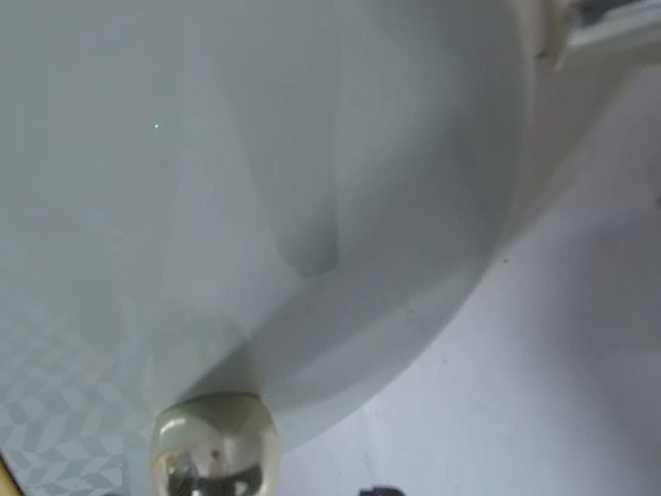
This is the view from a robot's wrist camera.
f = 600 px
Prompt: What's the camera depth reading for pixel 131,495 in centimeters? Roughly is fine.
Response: about 13 centimetres

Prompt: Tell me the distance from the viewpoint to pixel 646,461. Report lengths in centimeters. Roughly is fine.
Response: about 10 centimetres

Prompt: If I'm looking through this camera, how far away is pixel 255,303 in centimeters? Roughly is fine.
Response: about 8 centimetres

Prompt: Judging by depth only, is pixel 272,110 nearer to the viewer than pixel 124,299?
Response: yes

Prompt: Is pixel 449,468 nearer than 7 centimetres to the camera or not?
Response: no

